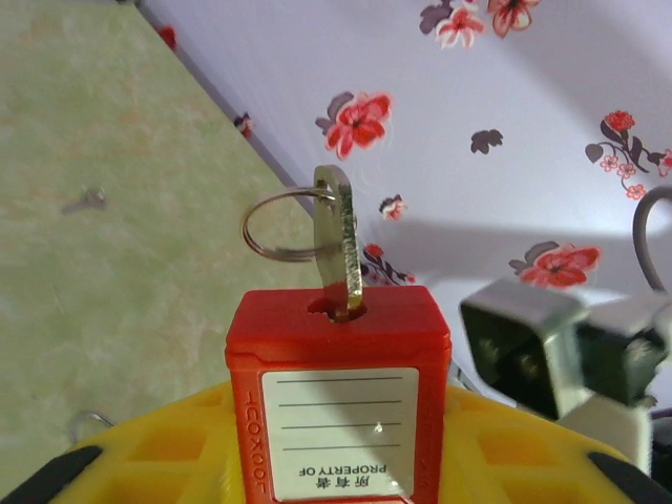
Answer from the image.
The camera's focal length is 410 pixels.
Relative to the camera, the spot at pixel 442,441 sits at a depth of 7.2 cm.
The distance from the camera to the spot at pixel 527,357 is 14.3 cm.
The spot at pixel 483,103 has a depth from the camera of 53.5 cm.
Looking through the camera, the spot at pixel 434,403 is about 7.0 cm away.
